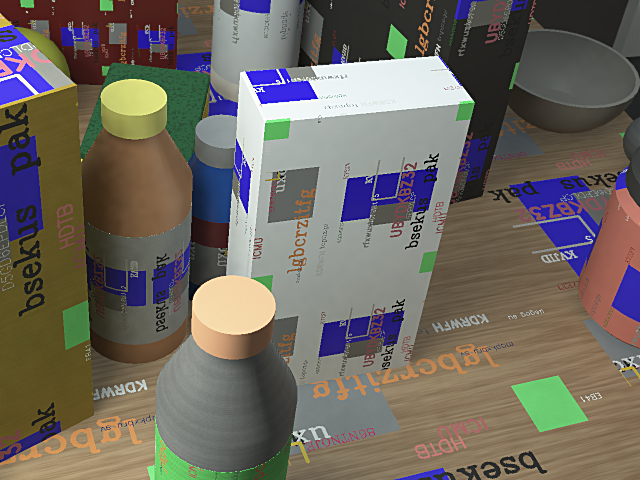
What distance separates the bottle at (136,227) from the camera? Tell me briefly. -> The scene depth at the bottle at (136,227) is 48.1 cm.
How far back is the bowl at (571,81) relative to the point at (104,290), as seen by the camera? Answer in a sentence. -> The range offset of the bowl at (571,81) beyond the point at (104,290) is 28.3 cm.
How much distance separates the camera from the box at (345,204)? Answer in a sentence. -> The box at (345,204) appears at a camera distance of 46.6 cm.
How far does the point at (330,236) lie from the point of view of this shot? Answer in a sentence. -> The distance from the camera to the point at (330,236) is 47.7 cm.
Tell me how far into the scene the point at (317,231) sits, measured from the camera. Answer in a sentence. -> The point at (317,231) has a depth from the camera of 47.2 cm.
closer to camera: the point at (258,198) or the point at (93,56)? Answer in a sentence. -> In the comparison between the point at (258,198) and the point at (93,56), the closer to the camera is the point at (258,198).
